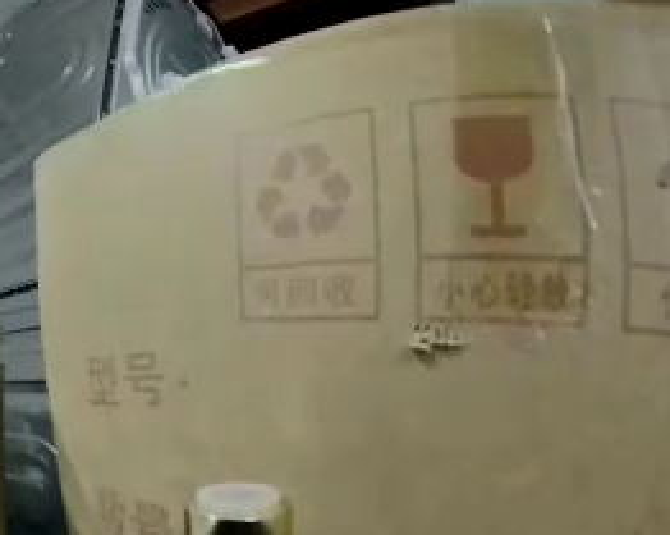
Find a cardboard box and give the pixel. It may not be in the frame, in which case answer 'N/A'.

(561, 331)

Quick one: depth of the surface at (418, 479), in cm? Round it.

11 cm

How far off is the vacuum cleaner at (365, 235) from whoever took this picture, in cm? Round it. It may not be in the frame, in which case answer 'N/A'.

N/A

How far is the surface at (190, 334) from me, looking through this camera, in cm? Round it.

14 cm

